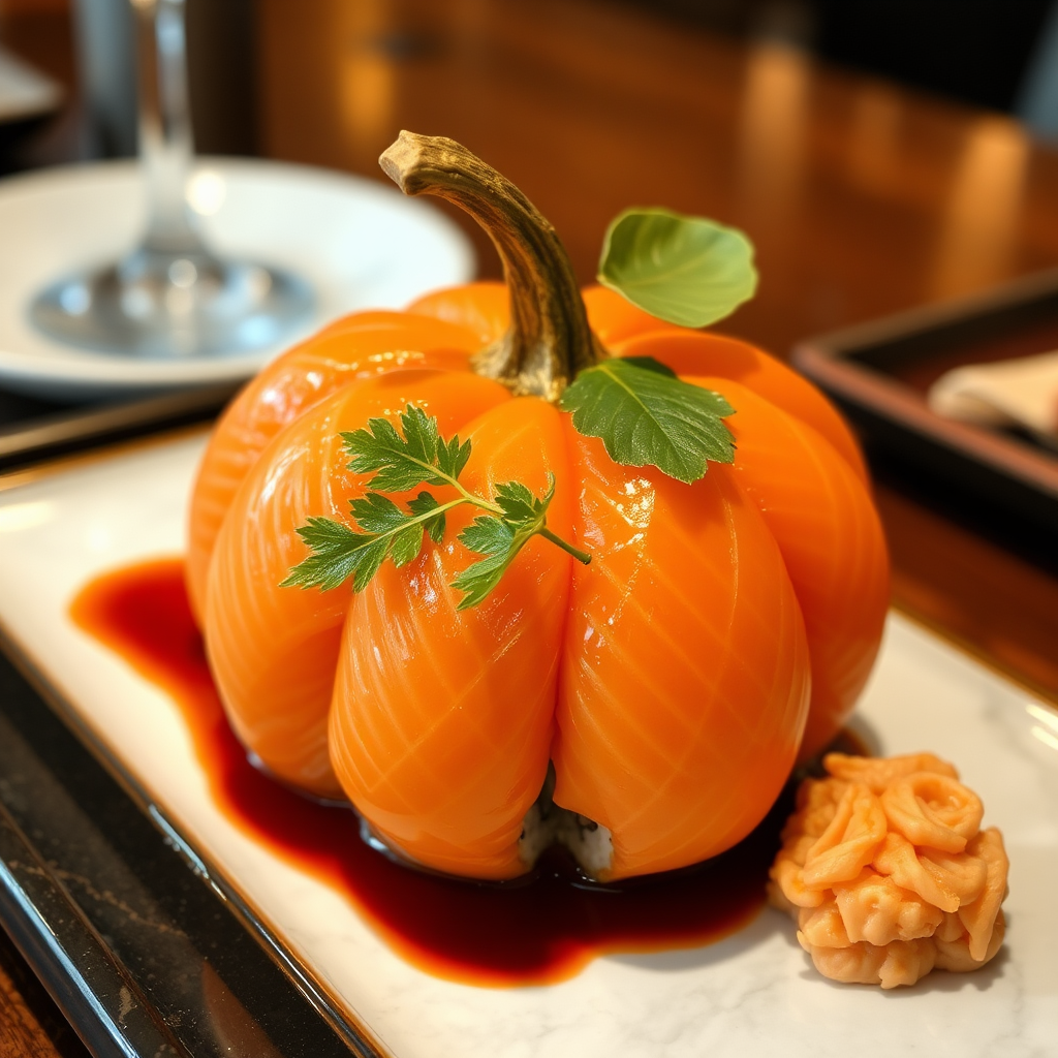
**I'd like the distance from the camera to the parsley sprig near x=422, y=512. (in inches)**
The parsley sprig near x=422, y=512 sits about 10.9 in away.

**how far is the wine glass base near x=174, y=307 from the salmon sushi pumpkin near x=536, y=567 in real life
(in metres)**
It's about 0.250 m.

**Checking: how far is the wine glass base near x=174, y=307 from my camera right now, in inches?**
I'd estimate 19.7 in.

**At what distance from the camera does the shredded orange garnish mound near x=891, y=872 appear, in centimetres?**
The shredded orange garnish mound near x=891, y=872 sits about 27.8 cm away.

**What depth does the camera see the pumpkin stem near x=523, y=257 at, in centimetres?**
Maybe 29.1 cm.

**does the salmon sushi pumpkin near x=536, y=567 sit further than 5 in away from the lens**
Yep.

